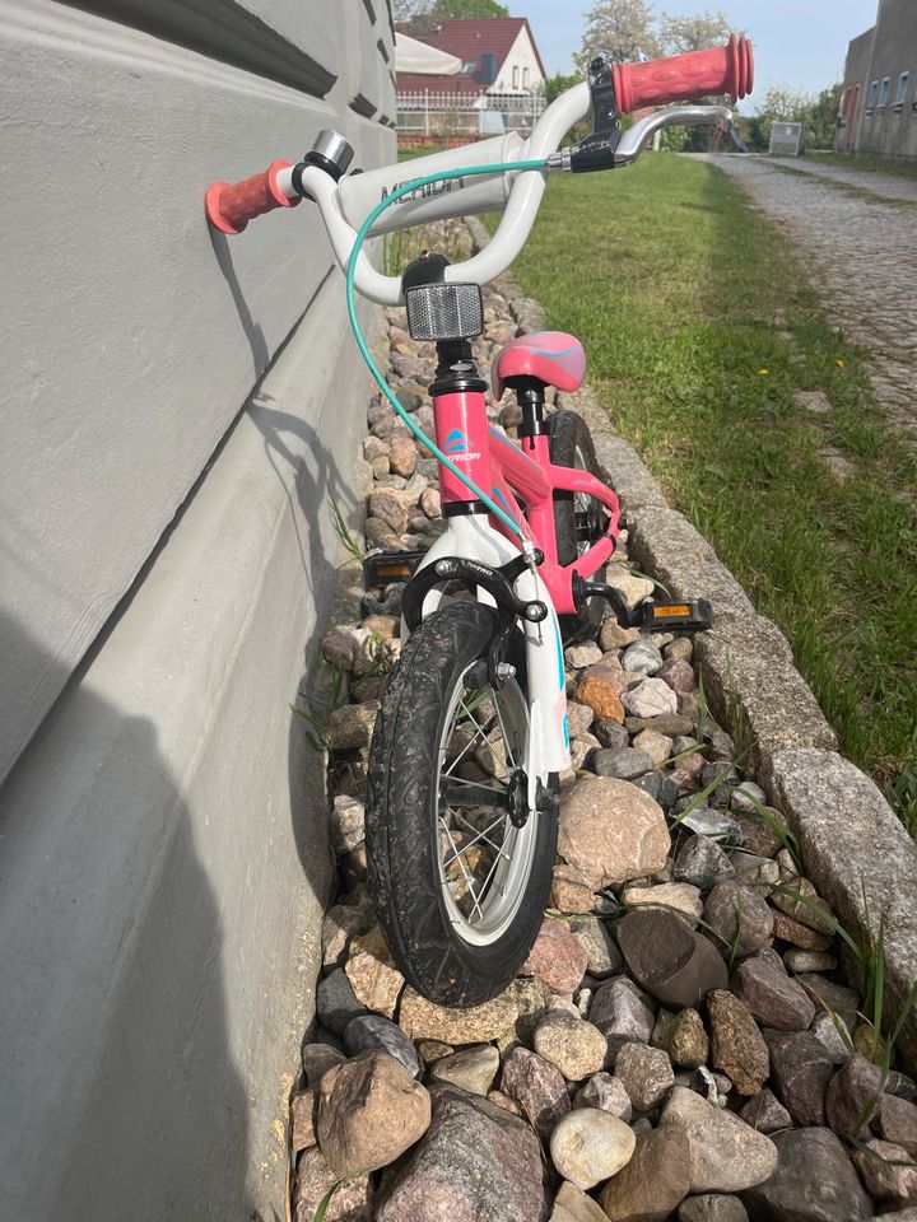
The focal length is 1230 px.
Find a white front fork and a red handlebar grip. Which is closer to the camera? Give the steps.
White front fork: pixel (536, 642), depth ≈ 94.8 cm
Red handlebar grip: pixel (687, 77), depth ≈ 78.5 cm
Depths: 78.5 < 94.8
Answer: red handlebar grip
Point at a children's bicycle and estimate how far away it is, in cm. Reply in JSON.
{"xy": [497, 526], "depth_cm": 95.4}
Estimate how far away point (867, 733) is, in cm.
113.7
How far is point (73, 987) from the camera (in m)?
0.61
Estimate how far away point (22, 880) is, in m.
0.62
